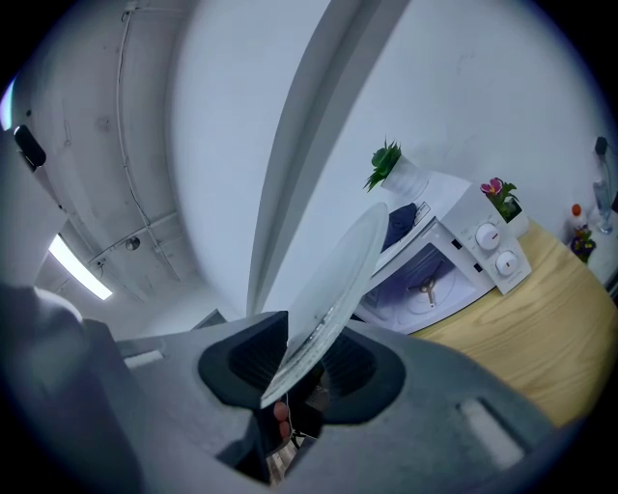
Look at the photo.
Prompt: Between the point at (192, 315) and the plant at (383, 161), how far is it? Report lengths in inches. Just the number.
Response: 147.4

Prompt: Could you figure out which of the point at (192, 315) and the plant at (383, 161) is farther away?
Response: point at (192, 315)

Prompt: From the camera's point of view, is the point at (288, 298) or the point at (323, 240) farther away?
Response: point at (288, 298)

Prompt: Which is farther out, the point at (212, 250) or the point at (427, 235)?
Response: point at (212, 250)

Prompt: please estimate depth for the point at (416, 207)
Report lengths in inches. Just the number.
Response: 11.1

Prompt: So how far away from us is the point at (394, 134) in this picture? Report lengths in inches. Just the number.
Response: 14.6

